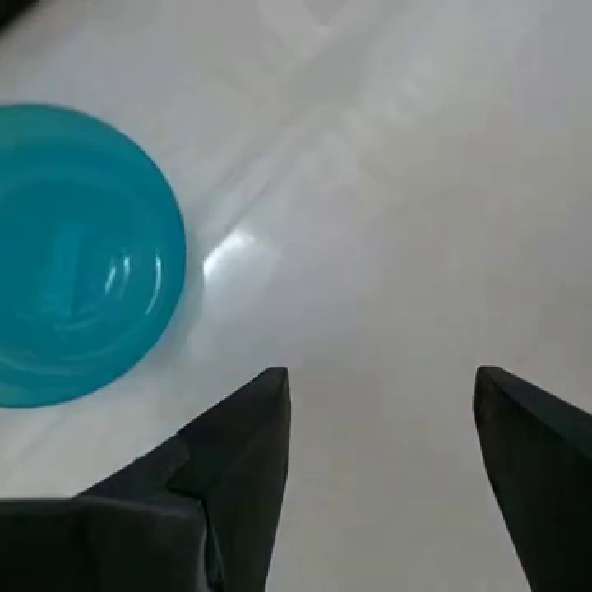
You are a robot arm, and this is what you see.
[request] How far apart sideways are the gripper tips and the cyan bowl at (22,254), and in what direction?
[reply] left 146 millimeters
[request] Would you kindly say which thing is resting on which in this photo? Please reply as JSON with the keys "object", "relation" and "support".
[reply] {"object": "teal bowl", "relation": "on", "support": "pale glossy surface"}
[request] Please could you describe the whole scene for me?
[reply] A round, glossy teal bowl sits on a pale, shiny surface that reflects some light, and it is partly out of view. Two dark gripper fingers reach in from the bottom of the picture with an open gap between them. Most of the remaining surface looks clear.
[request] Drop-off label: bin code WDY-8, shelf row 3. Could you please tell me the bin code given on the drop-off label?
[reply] The bin code on the label is WDY-8.
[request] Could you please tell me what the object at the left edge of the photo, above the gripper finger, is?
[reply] It is a shiny teal-blue bowl, partly cut off by the edge of the photo.
